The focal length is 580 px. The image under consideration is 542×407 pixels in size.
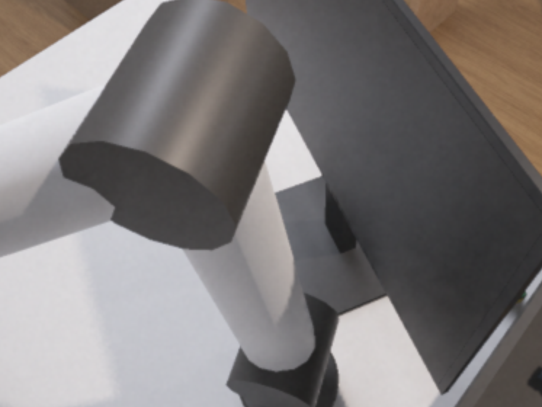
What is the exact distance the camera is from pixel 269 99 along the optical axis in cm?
31.8

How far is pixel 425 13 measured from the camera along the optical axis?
1.94m

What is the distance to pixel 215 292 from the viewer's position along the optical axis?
43.9 centimetres

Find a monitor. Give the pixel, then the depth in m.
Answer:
(387,137), 0.479 m

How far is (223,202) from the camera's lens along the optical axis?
11.14 inches

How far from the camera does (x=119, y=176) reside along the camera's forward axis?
294 millimetres

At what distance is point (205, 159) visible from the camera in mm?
278

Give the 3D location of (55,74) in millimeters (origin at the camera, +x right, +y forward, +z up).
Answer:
(-381, 1067, 229)

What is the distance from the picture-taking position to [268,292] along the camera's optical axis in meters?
0.44

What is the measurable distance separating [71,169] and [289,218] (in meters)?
0.58

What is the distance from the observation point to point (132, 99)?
0.929ft

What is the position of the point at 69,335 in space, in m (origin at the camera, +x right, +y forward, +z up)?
(-0.271, 0.801, -0.177)
